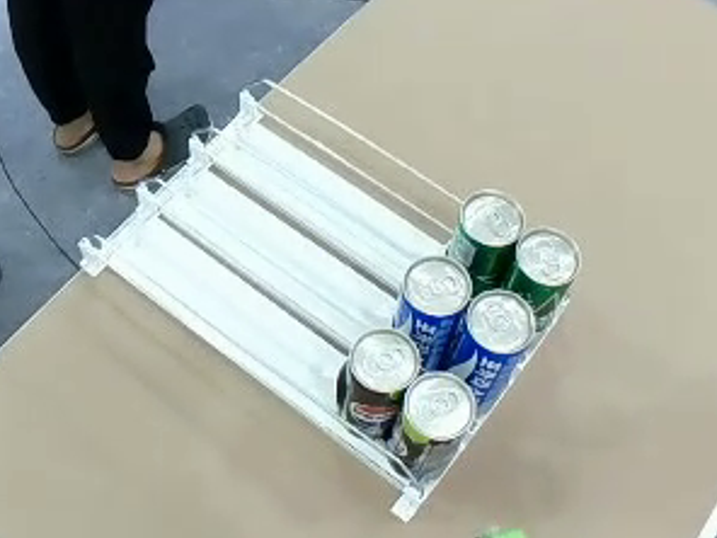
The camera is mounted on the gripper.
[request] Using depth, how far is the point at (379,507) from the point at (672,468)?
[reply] 26.8 centimetres
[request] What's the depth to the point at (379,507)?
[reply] 70.1 centimetres
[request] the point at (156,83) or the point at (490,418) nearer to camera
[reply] The point at (490,418)
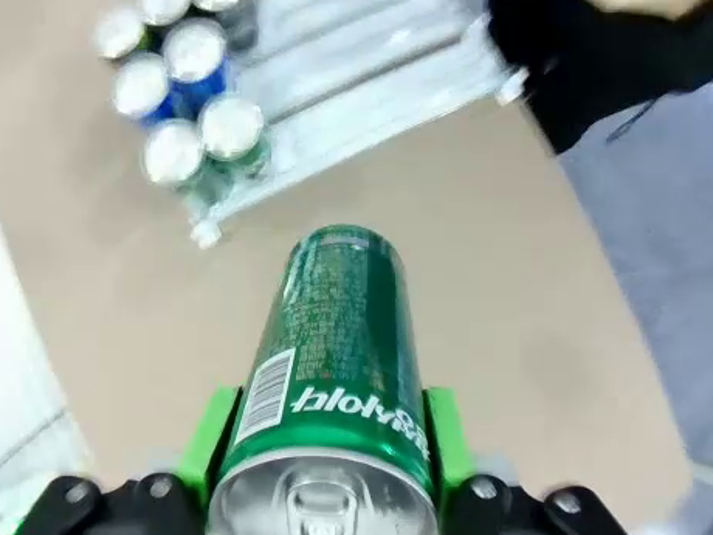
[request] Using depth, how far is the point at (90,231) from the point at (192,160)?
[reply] 20.9 centimetres
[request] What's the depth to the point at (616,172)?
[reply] 152.6 centimetres
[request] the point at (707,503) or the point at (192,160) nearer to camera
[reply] The point at (192,160)
